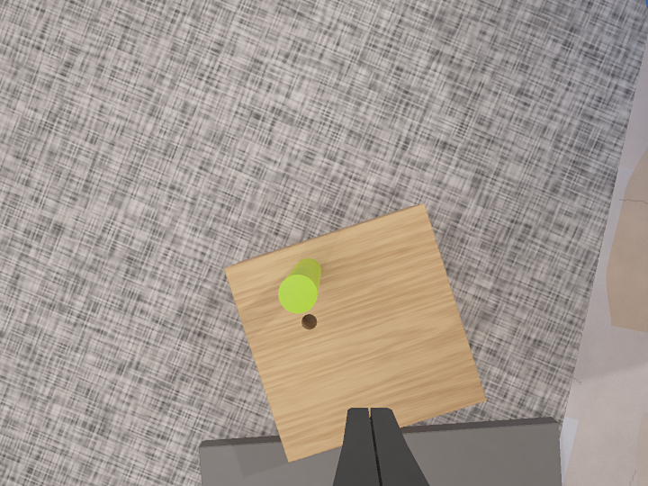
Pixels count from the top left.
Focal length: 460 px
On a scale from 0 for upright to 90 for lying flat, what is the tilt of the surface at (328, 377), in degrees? 90°
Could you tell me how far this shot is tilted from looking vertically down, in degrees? 3°
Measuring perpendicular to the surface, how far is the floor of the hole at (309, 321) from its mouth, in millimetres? 14 millimetres
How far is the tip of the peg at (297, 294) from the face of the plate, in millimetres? 65 millimetres
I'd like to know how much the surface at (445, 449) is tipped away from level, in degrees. 0°
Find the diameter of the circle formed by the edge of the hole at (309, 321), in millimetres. 7 millimetres
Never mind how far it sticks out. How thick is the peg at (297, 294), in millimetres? 12 millimetres
